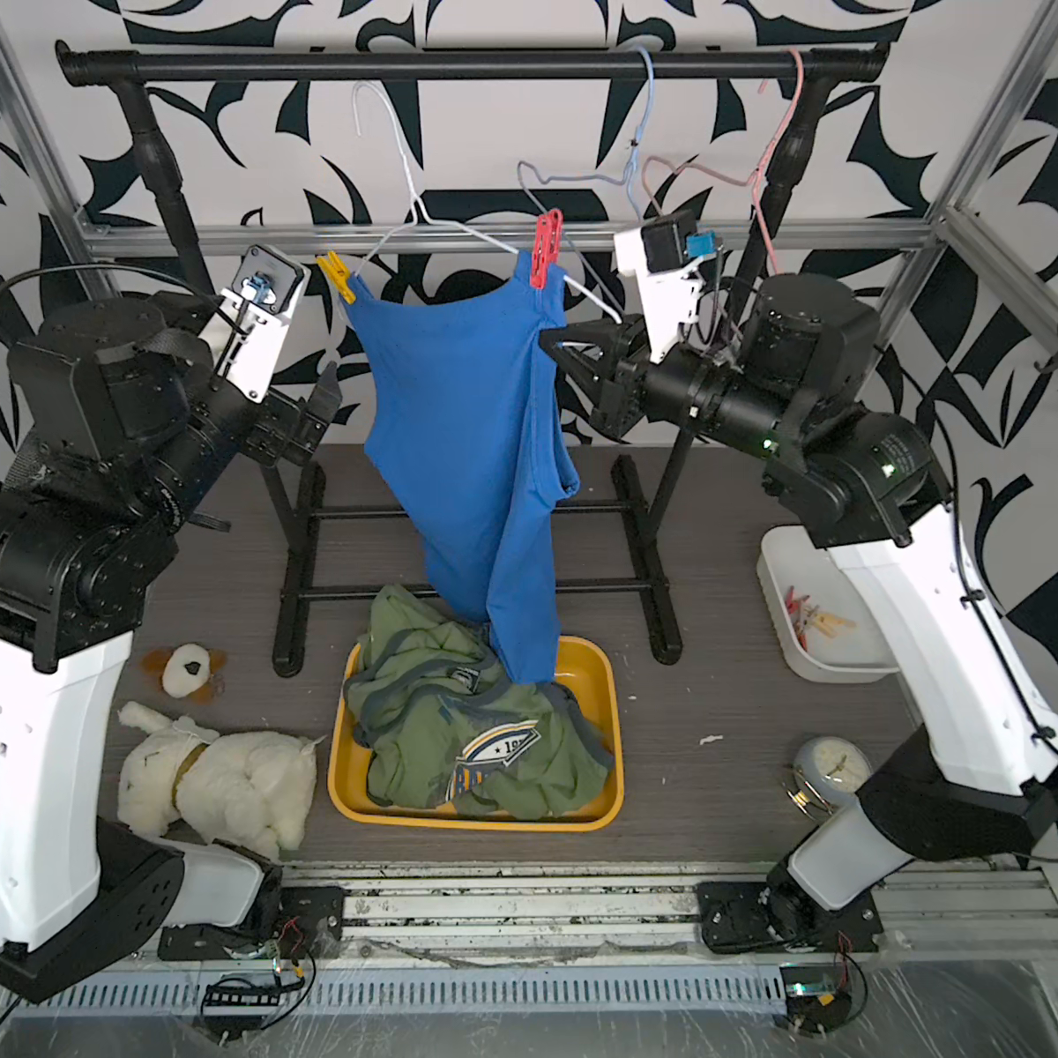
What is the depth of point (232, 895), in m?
0.612
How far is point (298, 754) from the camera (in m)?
0.790
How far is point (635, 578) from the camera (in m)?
1.064
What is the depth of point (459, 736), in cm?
79.6
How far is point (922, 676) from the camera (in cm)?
43.1
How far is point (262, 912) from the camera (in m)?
0.656
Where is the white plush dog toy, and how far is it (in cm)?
(254, 791), 74.1 cm
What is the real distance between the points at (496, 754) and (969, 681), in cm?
49.9
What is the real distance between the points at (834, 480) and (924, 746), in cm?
24.1
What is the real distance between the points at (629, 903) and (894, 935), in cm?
29.0
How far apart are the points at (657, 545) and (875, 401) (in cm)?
44.4
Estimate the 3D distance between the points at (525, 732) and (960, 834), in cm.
44.3
